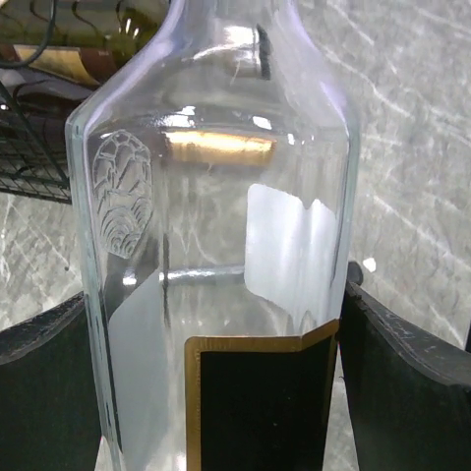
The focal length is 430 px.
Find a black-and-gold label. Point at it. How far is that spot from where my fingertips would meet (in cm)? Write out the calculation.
Where the fingertips would meet: at (233, 288), depth: about 14.9 cm
Black-and-gold label: at (259, 379), depth: about 9.0 cm
Forward = object depth - fingertip depth = 9.0 - 14.9 = -5.9 cm
Right of the fingertips: about 0.8 cm
Down from the fingertips: about 1.2 cm
Distance = sqrt(forward^2 + right^2 + down^2) = sqrt((-5.9)^2 + 0.8^2 + 1.2^2) = 6.1 cm
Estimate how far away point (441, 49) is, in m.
0.411
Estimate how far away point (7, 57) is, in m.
0.339
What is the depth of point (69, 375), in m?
0.097
